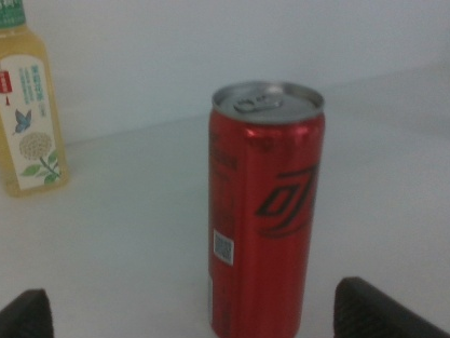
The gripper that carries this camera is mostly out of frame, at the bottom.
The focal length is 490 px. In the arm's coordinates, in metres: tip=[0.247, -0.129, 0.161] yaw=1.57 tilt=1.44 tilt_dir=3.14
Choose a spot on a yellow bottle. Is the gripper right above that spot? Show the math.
Yellow bottle: at (18, 103)
Where the gripper would land: below the image
Error right in the image ≈ -0.138 m
Error up in the image ≈ 0.308 m
Image right, in the arm's axes = (cos(yaw), sin(yaw)) = (cos(1.57), sin(1.57)) = (0.001, 1.000)
Image up, in the arm's axes = (-sin(yaw), cos(yaw)) = (-1.000, 0.001)
Move = error right × image right + error up × image up = -0.138 × (0.001, 1.000) + 0.308 × (-1.000, 0.001) = (-0.308, -0.138) m
New position = tip + move = (0.247, -0.129) + (-0.308, -0.138) = (-0.061, -0.267) m
Length of the move = √((-0.308)² + (-0.138)²) = 0.338 m
Lined up (within 0.02 m)? 0.338 ≥ 0.02, so no
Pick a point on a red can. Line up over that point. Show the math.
Red can: at (267, 216)
Where the gripper would land: below the image
Error right in the image ≈ 0.038 m
Error up in the image ≈ 0.112 m
Image right, in the arm's axes = (cos(yaw), sin(yaw)) = (cos(1.57), sin(1.57)) = (0.001, 1.000)
Image up, in the arm's axes = (-sin(yaw), cos(yaw)) = (-1.000, 0.001)
Move = error right × image right + error up × image up = 0.038 × (0.001, 1.000) + 0.112 × (-1.000, 0.001) = (-0.112, 0.038) m
New position = tip + move = (0.247, -0.129) + (-0.112, 0.038) = (0.135, -0.091) m
Length of the move = √((-0.112)² + 0.038²) = 0.118 m
Lined up before the move (within 0.02 m)? 0.118 ≥ 0.02, so no
